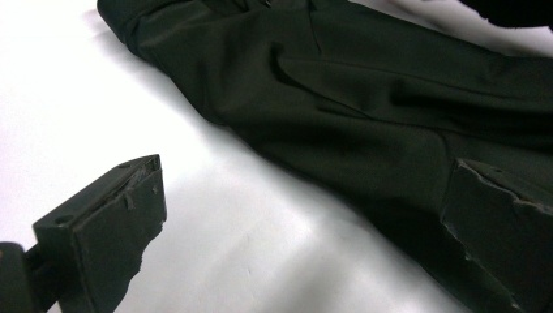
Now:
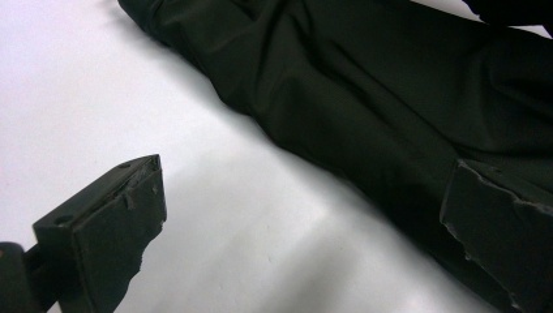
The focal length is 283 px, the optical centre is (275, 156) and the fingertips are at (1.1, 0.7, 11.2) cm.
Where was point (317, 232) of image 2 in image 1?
[304, 243]
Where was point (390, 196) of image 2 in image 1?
[375, 206]
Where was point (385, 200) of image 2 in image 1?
[371, 210]
